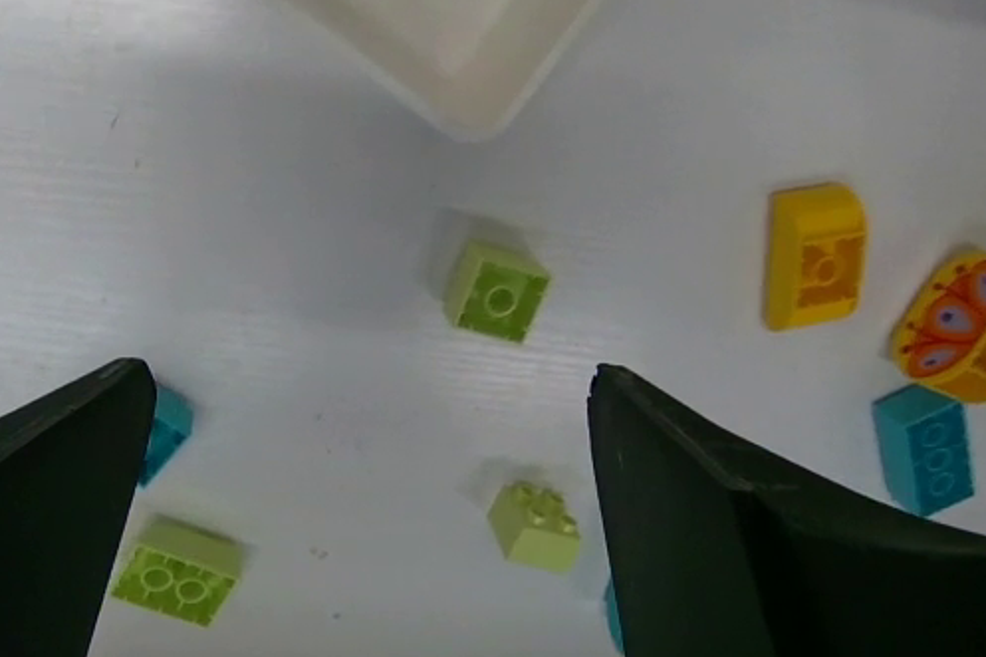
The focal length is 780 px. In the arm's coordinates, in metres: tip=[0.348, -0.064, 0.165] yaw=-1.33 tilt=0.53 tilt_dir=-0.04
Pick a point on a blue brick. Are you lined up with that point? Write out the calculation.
Blue brick: at (919, 425)
Where the gripper would land: (307, 184)
Offset right in the image ≈ 0.283 m
Offset up in the image ≈ -0.121 m
Image right, in the arm's axes = (cos(yaw), sin(yaw)) = (cos(-1.33), sin(-1.33)) = (0.238, -0.971)
Image up, in the arm's axes = (-sin(yaw), cos(yaw)) = (0.971, 0.238)
Move = offset right · image right + offset up · image up = 0.283 · (0.238, -0.971) + (-0.121) · (0.971, 0.238) = (-0.050, -0.304) m
New position = tip + move = (0.348, -0.064) + (-0.050, -0.304) = (0.298, -0.368) m
Distance to move = √((-0.050)² + (-0.304)²) = 0.308 m
Lined up (within 0.02 m)? 0.308 ≥ 0.02, so no
